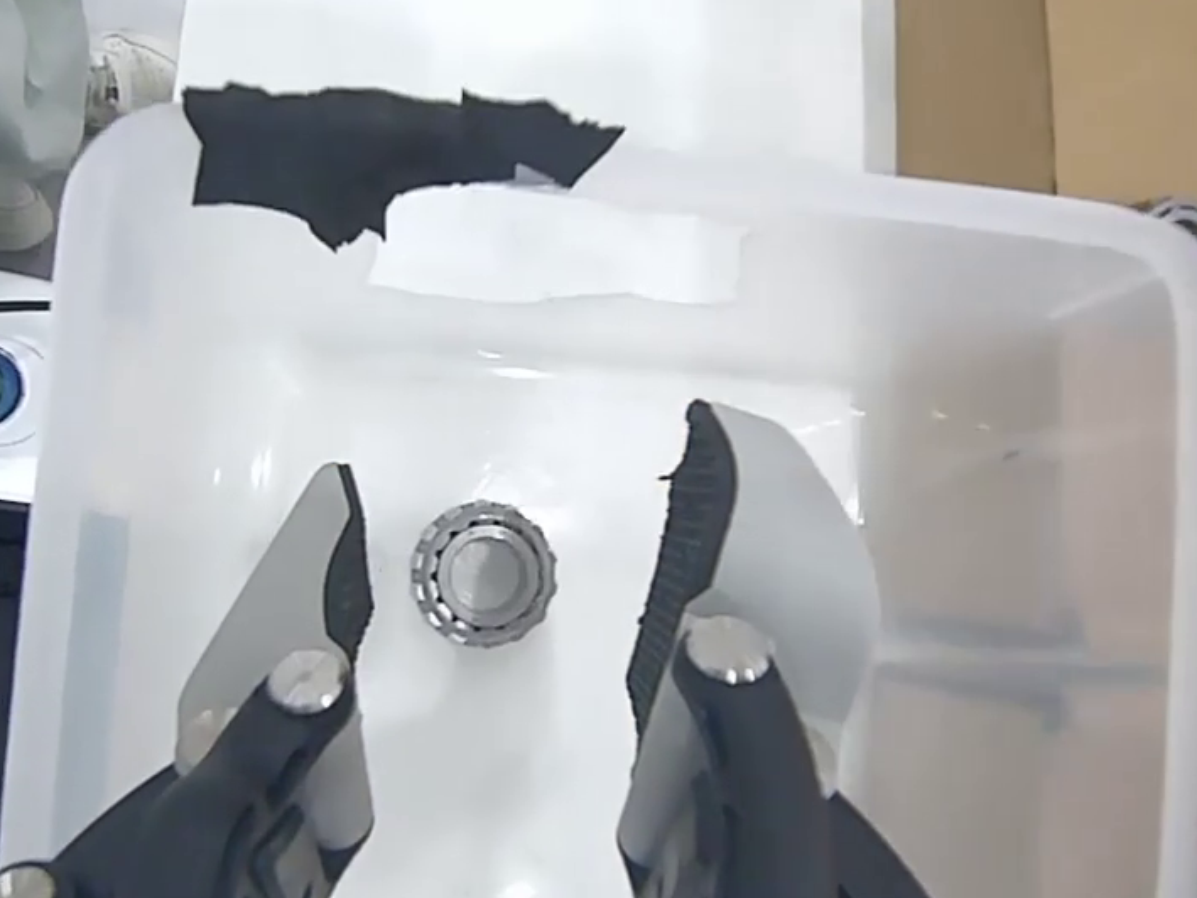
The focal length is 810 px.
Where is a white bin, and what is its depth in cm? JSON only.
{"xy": [1194, 623], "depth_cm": 13.0}
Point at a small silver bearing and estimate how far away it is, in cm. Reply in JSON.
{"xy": [482, 574], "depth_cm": 20.8}
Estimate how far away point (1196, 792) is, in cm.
12.8
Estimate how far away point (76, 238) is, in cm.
12.6
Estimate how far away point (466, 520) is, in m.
0.204
